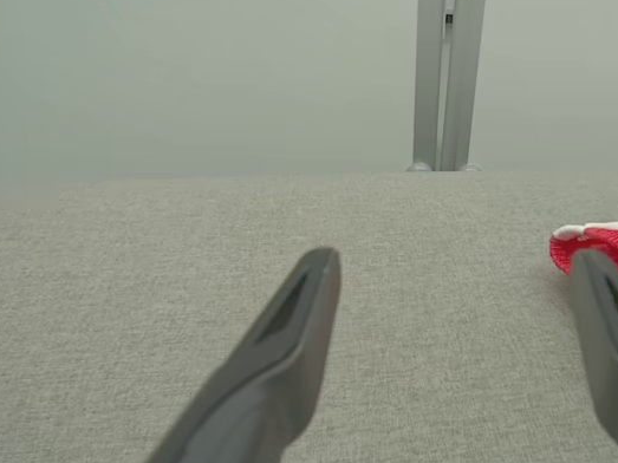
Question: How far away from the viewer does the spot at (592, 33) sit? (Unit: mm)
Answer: 683

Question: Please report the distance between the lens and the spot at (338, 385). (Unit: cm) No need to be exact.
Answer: 26

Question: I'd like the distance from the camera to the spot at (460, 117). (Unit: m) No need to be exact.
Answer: 0.75

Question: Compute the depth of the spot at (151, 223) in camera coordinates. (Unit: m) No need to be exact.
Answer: 0.40

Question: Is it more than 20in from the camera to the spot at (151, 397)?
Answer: No

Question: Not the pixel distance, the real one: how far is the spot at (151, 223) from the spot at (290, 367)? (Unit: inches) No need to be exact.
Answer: 13

